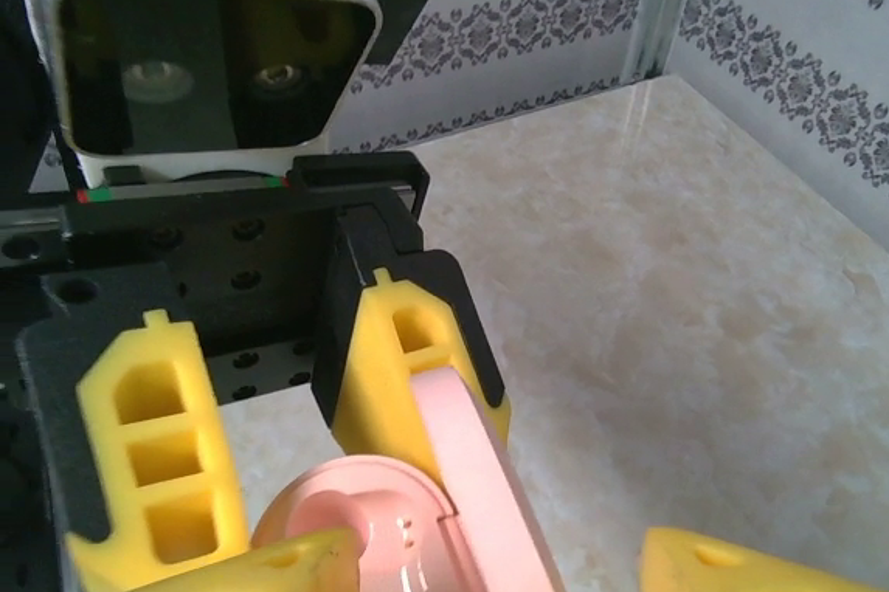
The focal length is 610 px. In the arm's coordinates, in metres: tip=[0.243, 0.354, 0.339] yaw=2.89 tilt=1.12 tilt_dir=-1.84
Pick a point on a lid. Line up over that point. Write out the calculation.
Lid: pixel (501, 529)
Where the gripper would land: (500, 557)
Error right in the image ≈ 0.000 m
Error up in the image ≈ 0.002 m
Image right, in the arm's axes = (cos(yaw), sin(yaw)) = (cos(2.89), sin(2.89)) = (-0.969, 0.249)
Image up, in the arm's axes = (-sin(yaw), cos(yaw)) = (-0.249, -0.969)
Move = error right * image right + error up * image up = 0.000 * (-0.969, 0.249) + 0.002 * (-0.249, -0.969) = (0.000, -0.002) m
New position = tip + move = (0.243, 0.354) + (0.000, -0.002) = (0.243, 0.352) m
Distance to move = sqrt(0.000^2 + (-0.002)^2) = 0.002 m
Lined up already (within 0.02 m)? 0.002 < 0.02, so yes
